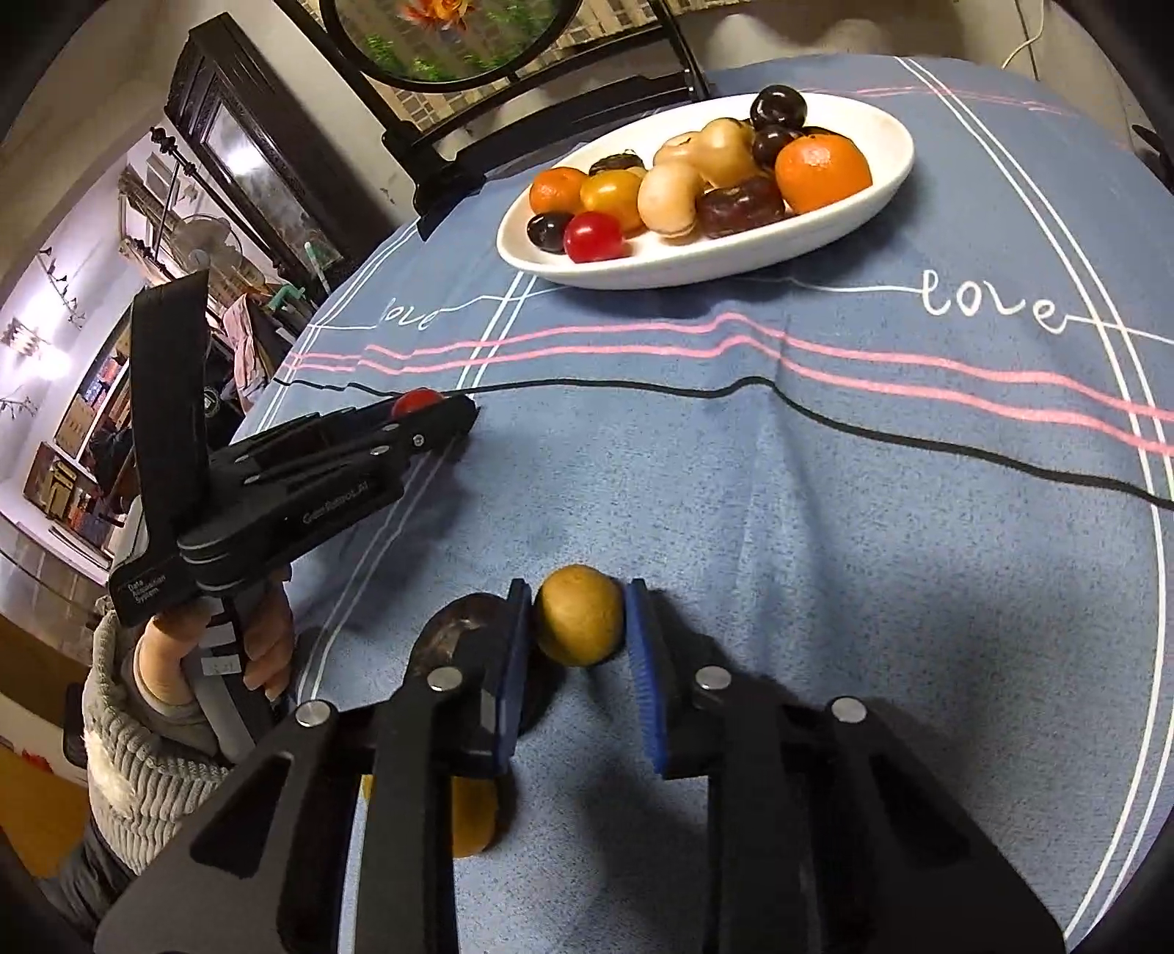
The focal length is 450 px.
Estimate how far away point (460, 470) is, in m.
0.197
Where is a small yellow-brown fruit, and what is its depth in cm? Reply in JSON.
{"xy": [578, 623], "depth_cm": 11.2}
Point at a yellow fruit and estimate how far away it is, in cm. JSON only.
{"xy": [469, 814], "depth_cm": 9.6}
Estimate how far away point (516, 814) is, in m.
0.105
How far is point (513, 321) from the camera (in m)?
0.244
